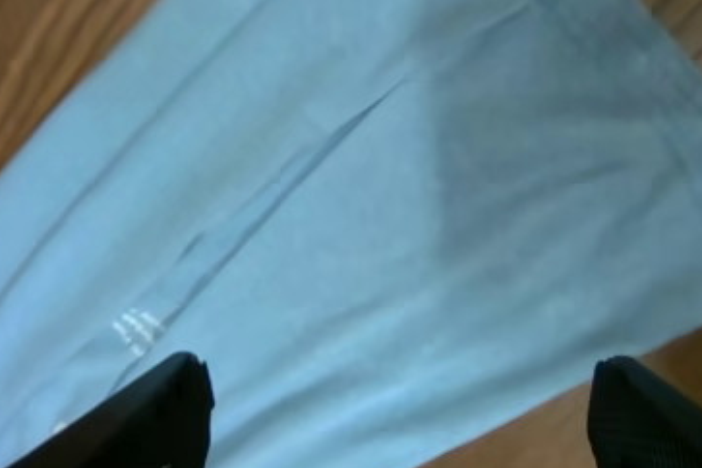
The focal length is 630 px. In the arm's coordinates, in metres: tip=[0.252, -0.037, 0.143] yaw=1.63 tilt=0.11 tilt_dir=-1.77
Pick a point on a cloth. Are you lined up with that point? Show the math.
Cloth: pixel (397, 182)
Spot straight below the gripper: (443, 94)
Offset right in the picture: about -0.016 m
Offset up in the picture: about -0.036 m
Picture right, in the arm's axes = (cos(yaw), sin(yaw)) = (cos(1.63), sin(1.63)) = (-0.059, 0.998)
Picture up, in the arm's axes = (-sin(yaw), cos(yaw)) = (-0.998, -0.059)
Move = offset right * picture right + offset up * picture up = -0.016 * (-0.059, 0.998) + (-0.036) * (-0.998, -0.059) = (0.037, -0.014) m
Target = tip + move = (0.252, -0.037) + (0.037, -0.014) = (0.289, -0.051) m
Length of the move = sqrt(0.037^2 + (-0.014)^2) = 0.040 m
Lined up (within 0.02 m)? 0.040 >= 0.02, so no
